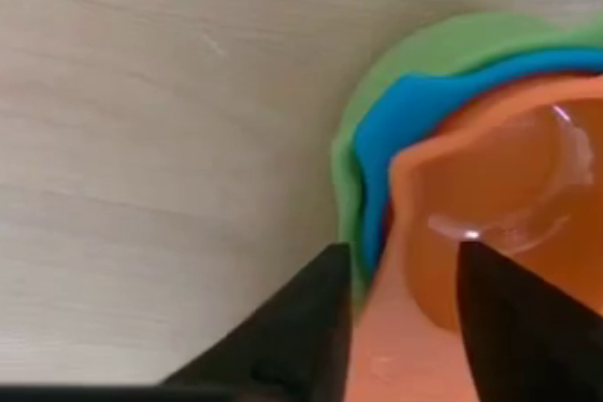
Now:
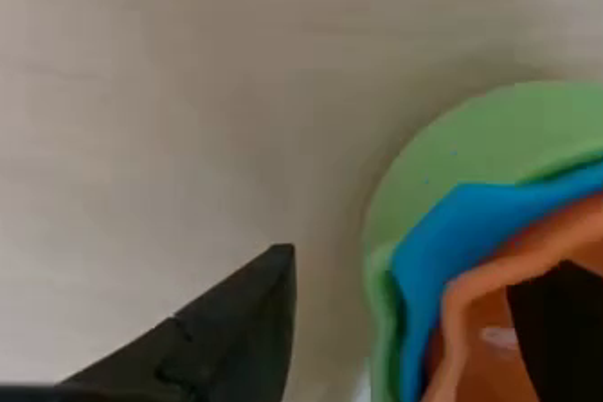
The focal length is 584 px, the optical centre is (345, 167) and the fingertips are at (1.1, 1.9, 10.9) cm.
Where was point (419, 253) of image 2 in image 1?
[373, 131]
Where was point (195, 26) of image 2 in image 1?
out of view
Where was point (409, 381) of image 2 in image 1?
[370, 242]
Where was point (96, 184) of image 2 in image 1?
[121, 101]
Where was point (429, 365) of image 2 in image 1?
[385, 228]
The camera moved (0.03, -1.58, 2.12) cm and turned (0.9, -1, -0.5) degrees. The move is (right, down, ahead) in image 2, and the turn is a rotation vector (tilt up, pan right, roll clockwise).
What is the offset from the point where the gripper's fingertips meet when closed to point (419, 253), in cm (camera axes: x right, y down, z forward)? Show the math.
Same point in image 1: (373, 131)
Lens distortion: small
Without the rotation = (373, 131) rotated by (-0.9, 1, 0.5) degrees = (383, 140)
Parallax in y = 140 - 253 = -113 px
Pixels from centre = 140 - 167 = -27 px
Depth = (focal length * move down - pixels from centre * move ahead) / parallax = (584 * (-1.58) - (-27) * 2.12) / (-113) = (-922.72 - (-57.24)) / (-113) = -865.48 / (-113) = 7.7 cm
Right of the camera = (x - centre x) * depth / focal length = (419 - 345) * 7.7 / 584 = 1.0 cm
Down from the camera = (y - centre y) * depth / focal length = (253 - 167) * 7.7 / 584 = 1.1 cm
From the fingertips = (right, down, depth) - fingertips = (1.0, 1.1, 7.7) - (1.1, 1.9, 10.9) = (-0.1, -0.8, -3.2) cm
Is that point where the fingertips would close? no
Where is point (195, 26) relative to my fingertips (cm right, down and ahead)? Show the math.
Same point in image 1: out of view, so can't triangulate
Depth by eye ≈ 9.9 cm
Right of the camera = (x - centre x) * depth / focal length = (195 - 345) * 9.9 / 584 = -2.5 cm
Down from the camera = (y - centre y) * depth / focal length = (26 - 167) * 9.9 / 584 = -2.4 cm
From the fingertips = (right, down, depth) - fingertips = (-2.5, -2.4, 9.9) - (1.1, 1.9, 10.9) = (-3.6, -4.3, -1.0) cm
Is that point where the fingertips would close? no
